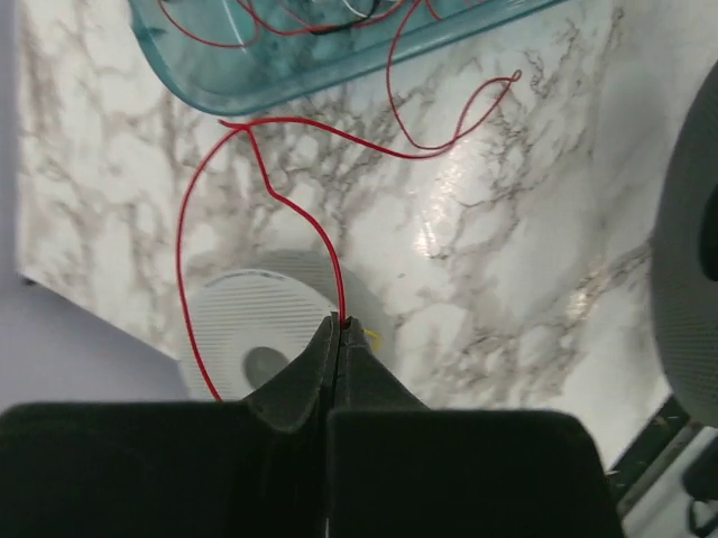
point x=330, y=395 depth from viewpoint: 8.6 cm
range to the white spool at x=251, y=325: 38.4 cm
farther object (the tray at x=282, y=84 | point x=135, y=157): point x=135, y=157
